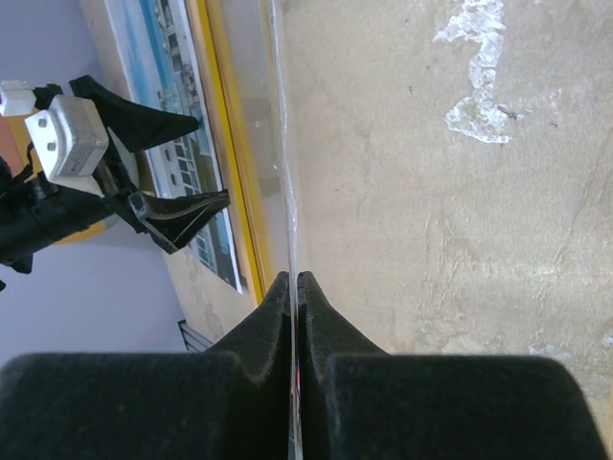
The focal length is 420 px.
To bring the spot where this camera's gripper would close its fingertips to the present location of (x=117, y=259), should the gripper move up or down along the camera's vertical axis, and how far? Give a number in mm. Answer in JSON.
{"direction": "down", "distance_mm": 41}

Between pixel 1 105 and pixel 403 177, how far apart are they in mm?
253

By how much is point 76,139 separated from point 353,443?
0.922 ft

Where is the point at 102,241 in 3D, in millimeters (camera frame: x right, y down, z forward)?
(-403, 24, 810)

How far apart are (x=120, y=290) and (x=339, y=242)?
67.4cm

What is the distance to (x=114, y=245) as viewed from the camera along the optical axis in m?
0.822

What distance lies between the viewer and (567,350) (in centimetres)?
18.1

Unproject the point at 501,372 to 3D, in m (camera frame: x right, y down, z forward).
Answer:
(0.016, 0.011, 0.033)

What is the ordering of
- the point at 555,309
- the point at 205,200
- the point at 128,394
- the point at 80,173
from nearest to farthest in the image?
the point at 128,394, the point at 555,309, the point at 80,173, the point at 205,200

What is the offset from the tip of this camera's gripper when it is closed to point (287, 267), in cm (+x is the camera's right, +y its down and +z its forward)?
(-1.3, 1.7, 23.4)

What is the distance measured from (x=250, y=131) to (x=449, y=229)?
0.672 feet

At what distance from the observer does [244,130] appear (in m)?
0.362

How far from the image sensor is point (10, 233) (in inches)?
12.81

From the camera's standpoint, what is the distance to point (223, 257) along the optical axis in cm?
50.3

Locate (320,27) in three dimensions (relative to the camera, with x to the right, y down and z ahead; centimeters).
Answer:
(0.8, -12.0, 24.8)

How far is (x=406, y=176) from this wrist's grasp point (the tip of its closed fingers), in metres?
0.109

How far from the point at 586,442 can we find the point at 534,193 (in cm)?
16.3

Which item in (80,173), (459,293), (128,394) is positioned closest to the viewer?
(128,394)

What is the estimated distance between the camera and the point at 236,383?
3.7 centimetres

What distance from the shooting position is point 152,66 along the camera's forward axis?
521mm

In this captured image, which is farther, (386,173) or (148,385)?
(386,173)

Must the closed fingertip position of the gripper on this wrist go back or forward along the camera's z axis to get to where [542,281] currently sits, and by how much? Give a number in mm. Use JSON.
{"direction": "forward", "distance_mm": 32}

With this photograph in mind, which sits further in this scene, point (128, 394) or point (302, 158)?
point (302, 158)

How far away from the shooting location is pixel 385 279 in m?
0.270

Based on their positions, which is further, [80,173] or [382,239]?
[80,173]

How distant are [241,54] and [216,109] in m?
0.061

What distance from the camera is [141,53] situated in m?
0.543
